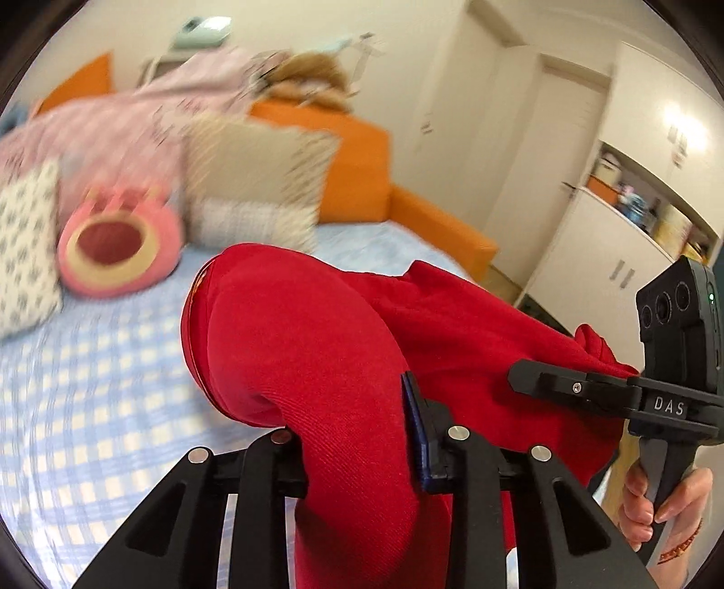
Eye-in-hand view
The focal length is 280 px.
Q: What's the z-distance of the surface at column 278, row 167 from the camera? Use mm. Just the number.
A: 587
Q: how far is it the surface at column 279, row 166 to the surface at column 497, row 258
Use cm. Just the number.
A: 219.3
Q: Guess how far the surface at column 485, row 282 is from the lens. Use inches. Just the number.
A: 79.5
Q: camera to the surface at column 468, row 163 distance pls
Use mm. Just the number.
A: 1895
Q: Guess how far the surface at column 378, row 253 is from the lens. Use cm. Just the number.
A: 87.7
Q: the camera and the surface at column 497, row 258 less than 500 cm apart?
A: Yep
